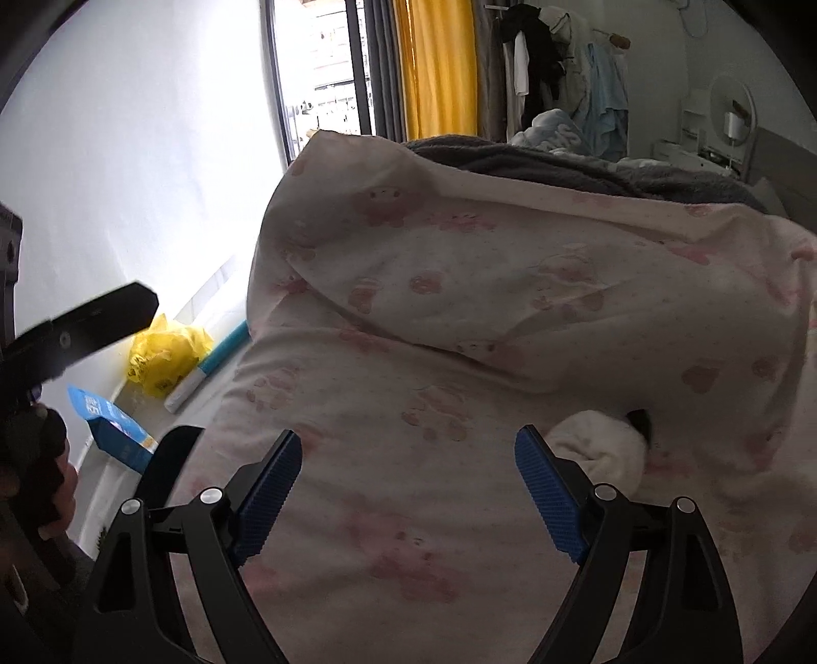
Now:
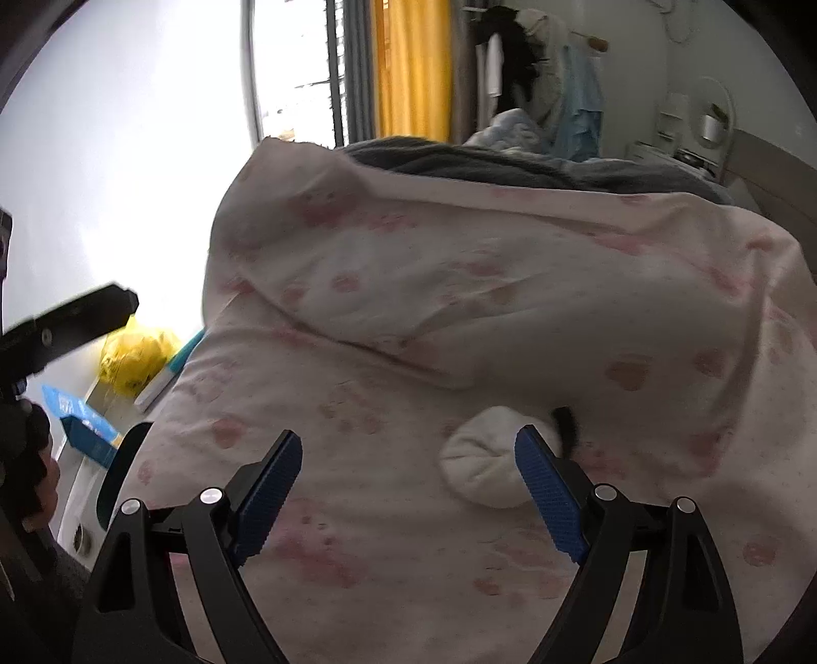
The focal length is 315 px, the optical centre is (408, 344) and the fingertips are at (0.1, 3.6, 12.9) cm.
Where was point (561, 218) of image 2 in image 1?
[636, 226]
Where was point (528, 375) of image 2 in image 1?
[613, 379]
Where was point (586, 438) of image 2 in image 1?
[657, 439]
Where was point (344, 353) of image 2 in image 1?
[422, 358]
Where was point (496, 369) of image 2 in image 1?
[582, 373]
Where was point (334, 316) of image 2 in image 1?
[414, 319]
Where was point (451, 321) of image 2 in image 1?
[542, 326]
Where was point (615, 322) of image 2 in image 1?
[693, 328]
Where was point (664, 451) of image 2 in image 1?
[724, 450]
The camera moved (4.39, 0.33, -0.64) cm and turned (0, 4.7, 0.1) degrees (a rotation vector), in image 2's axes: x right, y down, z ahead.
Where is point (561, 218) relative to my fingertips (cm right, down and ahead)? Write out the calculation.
In image 1: (636, 226)
Lens distortion: too large to triangulate
Depth ≈ 19.8 cm
Right of the camera ≈ 11.3 cm
Down from the camera ≈ -9.2 cm
From the fingertips = (right, down, depth) − fingertips = (11.3, -9.2, 19.8) − (0.1, 3.6, 12.9) = (11.2, -12.8, 6.9) cm
If I closed now, would that point be between the fingertips? no
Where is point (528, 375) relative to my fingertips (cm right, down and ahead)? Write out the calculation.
In image 1: (613, 379)
Lens distortion: too large to triangulate
Depth ≈ 19.4 cm
Right of the camera ≈ 7.8 cm
Down from the camera ≈ 2.0 cm
From the fingertips = (right, down, depth) − fingertips = (7.8, 2.0, 19.4) − (0.1, 3.6, 12.9) = (7.7, -1.6, 6.5) cm
If I closed now, would that point be between the fingertips? no
